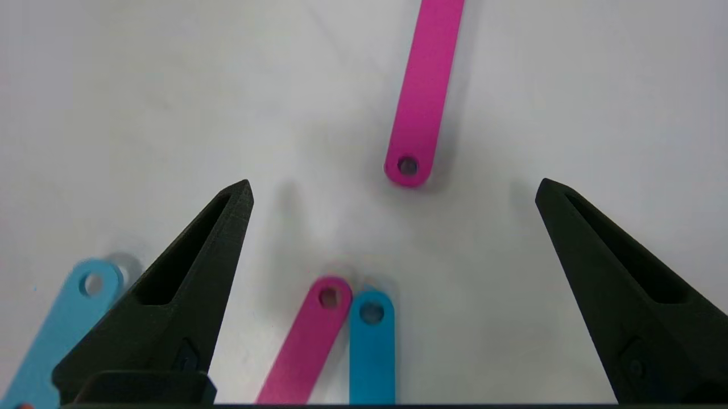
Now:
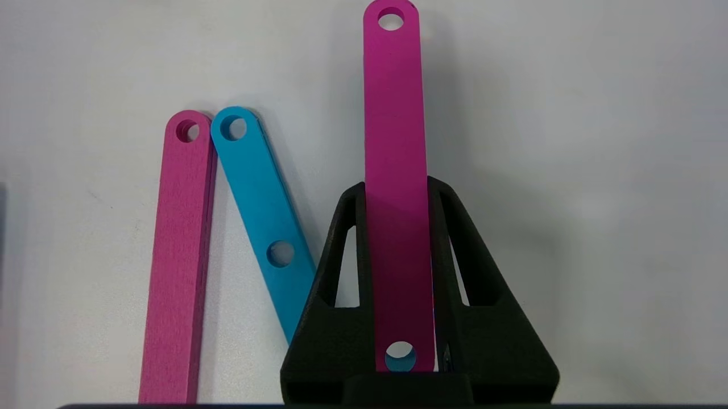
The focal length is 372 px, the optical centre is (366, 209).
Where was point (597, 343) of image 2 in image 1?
out of view
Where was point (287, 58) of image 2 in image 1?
[437, 258]
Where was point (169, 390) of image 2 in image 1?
out of view
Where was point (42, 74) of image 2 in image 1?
[218, 182]
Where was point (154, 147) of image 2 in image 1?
[289, 291]
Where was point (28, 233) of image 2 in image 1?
hidden
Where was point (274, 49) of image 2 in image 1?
[428, 246]
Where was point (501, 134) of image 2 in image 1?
out of view
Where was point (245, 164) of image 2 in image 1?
[370, 350]
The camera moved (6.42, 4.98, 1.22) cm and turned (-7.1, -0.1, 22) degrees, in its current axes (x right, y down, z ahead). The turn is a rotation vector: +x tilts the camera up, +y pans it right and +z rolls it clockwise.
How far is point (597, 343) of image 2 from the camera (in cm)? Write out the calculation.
Same point in image 1: out of view, so can't triangulate
Depth ≈ 13.3 cm
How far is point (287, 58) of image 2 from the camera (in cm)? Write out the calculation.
Same point in image 1: (437, 258)
Lens distortion: small
With the camera's turn undone = (437, 258) rotated by (7.1, 0.1, -22) degrees = (442, 183)
Disparity in x = 442 - 287 = 155 px
Pixels from centre = 442 - 366 = 76 px
Depth = (focal length · move right - pixels from centre · move ahead) / disparity = (372 · 6.42 - 76 · 1.22) / 155 = (2388.24 - 92.72) / 155 = 2295.52 / 155 = 14.8 cm
